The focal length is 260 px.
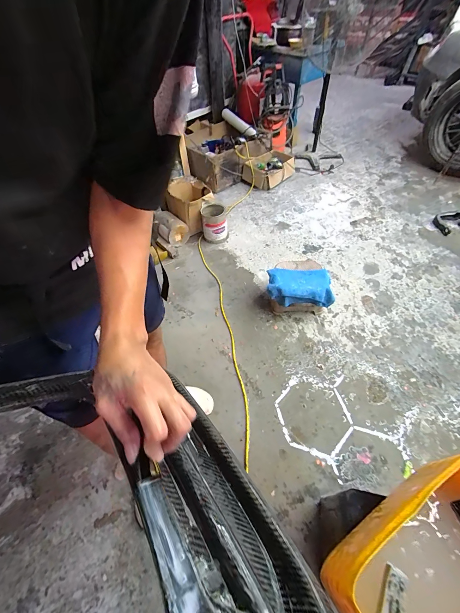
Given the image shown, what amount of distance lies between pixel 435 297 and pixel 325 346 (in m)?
0.69

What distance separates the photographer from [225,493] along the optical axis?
311 millimetres

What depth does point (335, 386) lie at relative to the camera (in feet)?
3.68

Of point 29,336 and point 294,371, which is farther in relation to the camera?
point 294,371

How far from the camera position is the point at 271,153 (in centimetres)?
229.2

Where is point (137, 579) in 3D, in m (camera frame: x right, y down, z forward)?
(-0.282, 0.834, 0.806)

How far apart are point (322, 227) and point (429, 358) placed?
1.09m

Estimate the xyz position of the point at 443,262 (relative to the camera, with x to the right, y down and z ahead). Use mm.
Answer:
(1250, -257, 1544)

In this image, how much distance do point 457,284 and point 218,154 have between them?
6.027ft

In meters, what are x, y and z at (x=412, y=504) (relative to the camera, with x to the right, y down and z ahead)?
(0.345, 0.375, 0.499)

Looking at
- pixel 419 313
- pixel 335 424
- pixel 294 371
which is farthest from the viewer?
pixel 419 313

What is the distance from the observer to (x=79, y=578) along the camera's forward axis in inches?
31.78

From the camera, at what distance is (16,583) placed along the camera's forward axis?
0.80m

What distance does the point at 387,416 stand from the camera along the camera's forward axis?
3.436 feet

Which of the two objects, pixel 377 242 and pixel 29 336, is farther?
pixel 377 242

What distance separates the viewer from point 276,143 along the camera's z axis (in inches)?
99.13

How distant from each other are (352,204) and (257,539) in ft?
7.63

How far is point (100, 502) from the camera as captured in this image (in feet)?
3.01

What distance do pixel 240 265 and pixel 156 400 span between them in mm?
1455

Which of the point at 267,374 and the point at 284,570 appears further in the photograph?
the point at 267,374

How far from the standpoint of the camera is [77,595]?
2.579 ft

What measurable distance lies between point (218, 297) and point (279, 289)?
385mm

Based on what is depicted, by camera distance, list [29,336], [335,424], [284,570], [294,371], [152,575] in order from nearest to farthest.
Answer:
[284,570], [29,336], [152,575], [335,424], [294,371]
